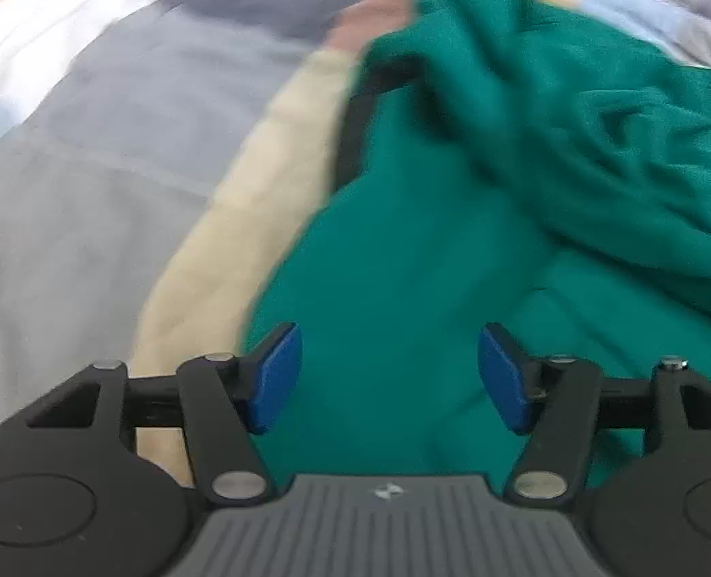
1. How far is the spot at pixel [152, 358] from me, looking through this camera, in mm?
about 235 millimetres
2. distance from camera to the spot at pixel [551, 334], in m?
about 0.273 metres
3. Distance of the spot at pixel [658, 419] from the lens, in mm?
about 76 millimetres
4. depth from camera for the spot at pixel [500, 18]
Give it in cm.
about 41.7 centimetres
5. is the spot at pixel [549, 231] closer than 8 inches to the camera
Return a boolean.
false
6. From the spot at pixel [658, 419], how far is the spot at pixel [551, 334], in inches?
about 8.1 inches
